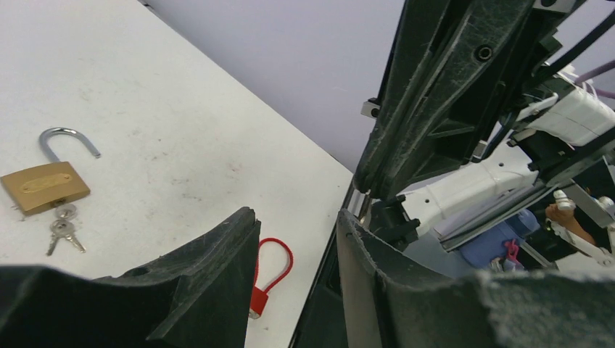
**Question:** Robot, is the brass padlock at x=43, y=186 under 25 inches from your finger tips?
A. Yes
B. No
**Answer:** A. Yes

